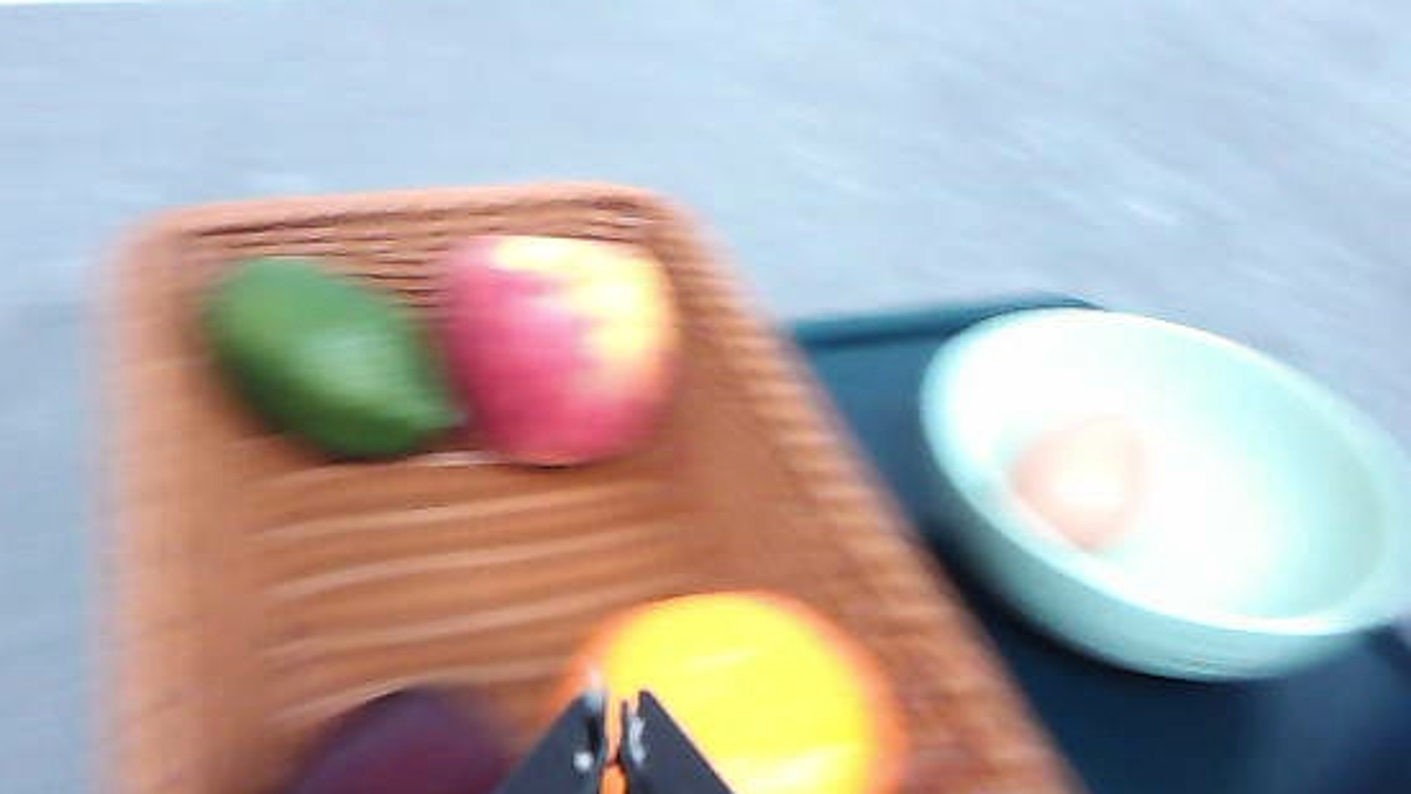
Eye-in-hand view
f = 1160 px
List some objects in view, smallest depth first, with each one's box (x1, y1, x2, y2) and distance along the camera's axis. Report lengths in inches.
red yellow apple: [443, 236, 679, 466]; 13.6 in
light green bowl: [919, 310, 1411, 679]; 15.1 in
brown egg: [1012, 415, 1147, 551]; 15.4 in

